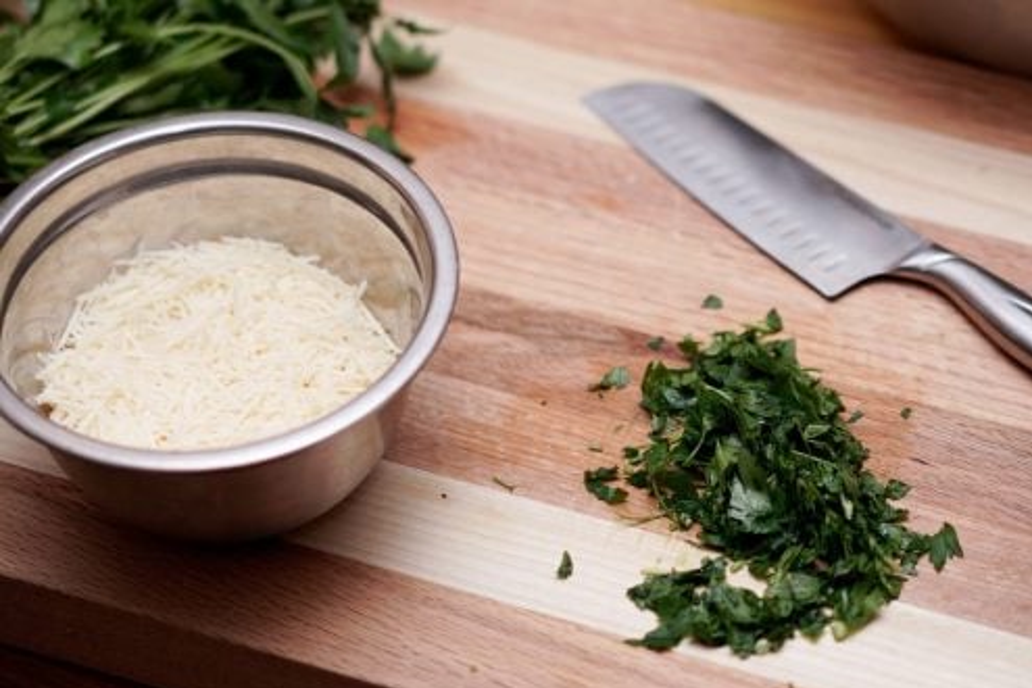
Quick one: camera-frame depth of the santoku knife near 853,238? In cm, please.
101.9 centimeters
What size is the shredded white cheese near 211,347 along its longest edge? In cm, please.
12.8 centimeters
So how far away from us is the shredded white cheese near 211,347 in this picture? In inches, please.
36.5 inches
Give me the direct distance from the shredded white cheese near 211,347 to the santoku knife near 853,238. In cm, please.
26.8 centimeters
